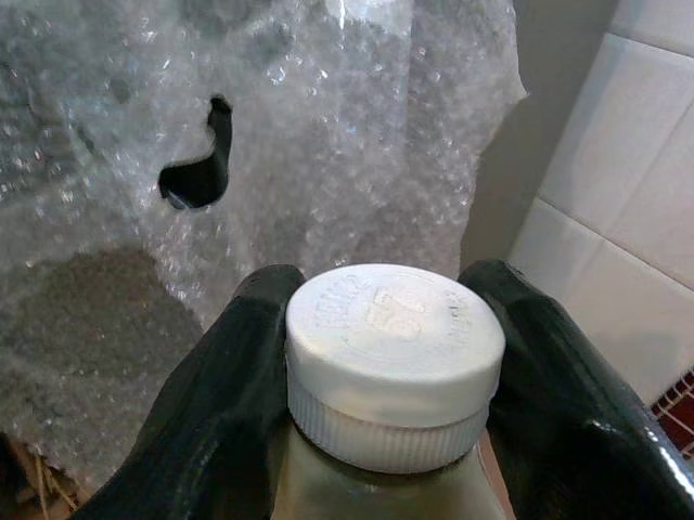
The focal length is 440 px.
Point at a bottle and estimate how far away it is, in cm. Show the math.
Location: (394, 367)
Edges: (288, 392), (492, 392)
Size in pixels = 492 - 288 = 204 px
Physical size ≈ 3.1 cm
Depth = focal length · physical size / size in pixels = 440 · 3.1 / 204 = 6.7 cm
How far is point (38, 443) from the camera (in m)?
0.236
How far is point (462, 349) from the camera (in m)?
0.067
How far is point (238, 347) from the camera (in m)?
0.064
